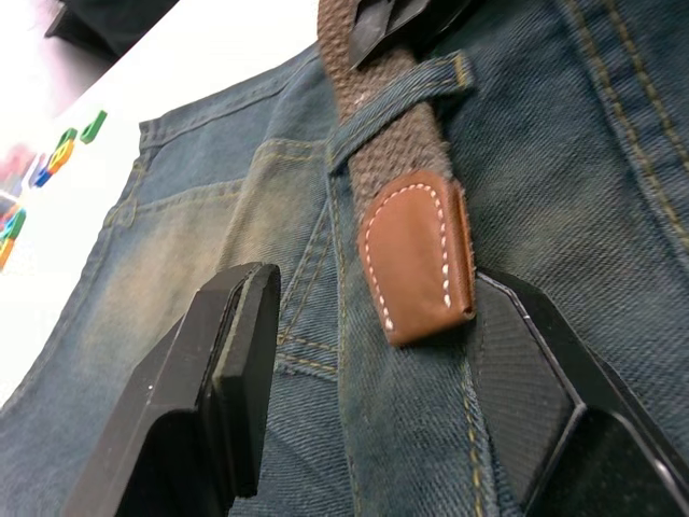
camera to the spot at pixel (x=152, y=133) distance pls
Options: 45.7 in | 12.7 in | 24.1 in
12.7 in
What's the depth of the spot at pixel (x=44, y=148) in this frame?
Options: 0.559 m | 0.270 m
0.559 m
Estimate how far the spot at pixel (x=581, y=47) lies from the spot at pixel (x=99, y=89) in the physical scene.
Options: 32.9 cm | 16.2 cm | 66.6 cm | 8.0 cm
66.6 cm
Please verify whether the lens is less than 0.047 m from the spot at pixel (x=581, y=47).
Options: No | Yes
No
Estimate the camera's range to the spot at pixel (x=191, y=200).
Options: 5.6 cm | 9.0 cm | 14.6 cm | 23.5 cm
23.5 cm
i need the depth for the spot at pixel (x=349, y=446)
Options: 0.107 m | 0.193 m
0.107 m
